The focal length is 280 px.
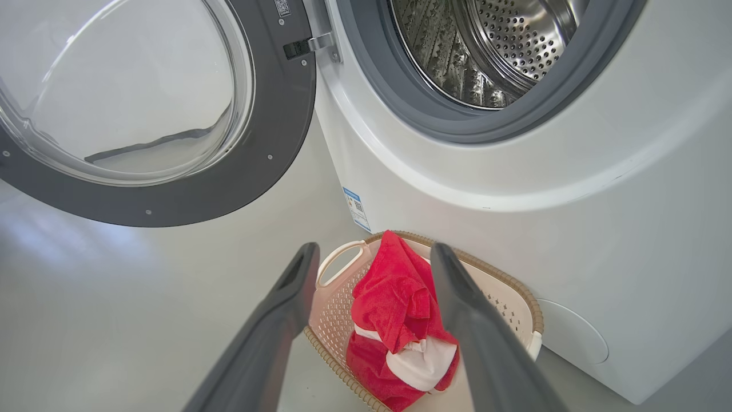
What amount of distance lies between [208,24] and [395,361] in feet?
1.44

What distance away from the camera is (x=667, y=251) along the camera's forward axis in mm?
192

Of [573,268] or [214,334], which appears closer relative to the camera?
[573,268]

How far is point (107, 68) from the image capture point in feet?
0.95

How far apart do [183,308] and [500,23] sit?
0.82 metres

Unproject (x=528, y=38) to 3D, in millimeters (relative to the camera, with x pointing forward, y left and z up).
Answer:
(467, -276, 278)

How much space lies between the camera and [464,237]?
1.219 feet

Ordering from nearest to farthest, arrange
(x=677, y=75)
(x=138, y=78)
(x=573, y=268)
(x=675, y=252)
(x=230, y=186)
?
(x=677, y=75)
(x=675, y=252)
(x=573, y=268)
(x=138, y=78)
(x=230, y=186)

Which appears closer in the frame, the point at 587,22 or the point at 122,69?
the point at 587,22

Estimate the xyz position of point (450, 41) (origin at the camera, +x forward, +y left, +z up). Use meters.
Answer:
(0.497, -0.151, 0.288)

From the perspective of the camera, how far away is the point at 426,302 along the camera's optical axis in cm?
33.0

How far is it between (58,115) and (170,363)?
418 mm

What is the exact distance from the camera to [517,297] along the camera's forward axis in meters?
0.32

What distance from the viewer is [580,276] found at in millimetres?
263

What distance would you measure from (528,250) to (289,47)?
38.9 centimetres

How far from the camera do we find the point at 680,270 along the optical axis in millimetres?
190

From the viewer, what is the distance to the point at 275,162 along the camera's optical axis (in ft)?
1.47

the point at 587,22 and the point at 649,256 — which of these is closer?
the point at 587,22

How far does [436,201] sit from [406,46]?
0.731ft

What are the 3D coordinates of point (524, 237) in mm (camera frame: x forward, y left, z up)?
(291, -166, -37)

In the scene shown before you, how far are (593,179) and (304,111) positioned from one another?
0.36 meters

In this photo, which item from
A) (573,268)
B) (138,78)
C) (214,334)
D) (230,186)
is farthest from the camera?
(214,334)

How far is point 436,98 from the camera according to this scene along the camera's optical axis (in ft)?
1.25
